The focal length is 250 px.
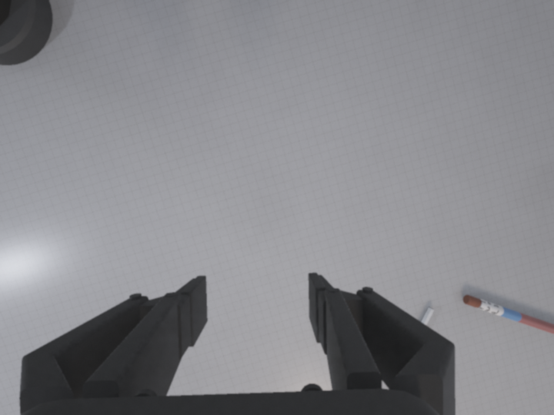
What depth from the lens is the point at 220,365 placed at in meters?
0.262

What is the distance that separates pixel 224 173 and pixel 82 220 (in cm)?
14.7

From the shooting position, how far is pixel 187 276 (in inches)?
10.01

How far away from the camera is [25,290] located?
0.823 ft

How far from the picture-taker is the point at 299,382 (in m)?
0.265

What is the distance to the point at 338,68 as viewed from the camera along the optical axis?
0.802 feet

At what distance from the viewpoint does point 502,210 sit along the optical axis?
0.848 ft

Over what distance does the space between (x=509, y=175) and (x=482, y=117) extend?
0.216 feet

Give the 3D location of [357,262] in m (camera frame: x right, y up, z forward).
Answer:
(0.083, -0.057, 0.258)

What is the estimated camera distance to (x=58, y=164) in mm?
243

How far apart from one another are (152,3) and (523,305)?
1.579ft

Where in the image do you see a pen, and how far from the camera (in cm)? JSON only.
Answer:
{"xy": [508, 313], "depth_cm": 25.6}

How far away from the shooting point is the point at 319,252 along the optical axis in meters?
0.256

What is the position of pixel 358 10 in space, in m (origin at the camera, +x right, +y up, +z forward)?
(0.078, 0.190, 0.241)

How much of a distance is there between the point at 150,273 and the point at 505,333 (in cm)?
37.7
